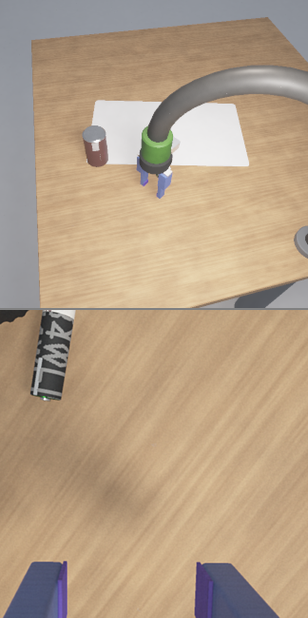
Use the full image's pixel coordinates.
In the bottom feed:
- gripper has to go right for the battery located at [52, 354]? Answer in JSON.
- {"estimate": false}
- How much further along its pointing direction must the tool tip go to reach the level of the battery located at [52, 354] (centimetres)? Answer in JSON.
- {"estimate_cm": 3.9}
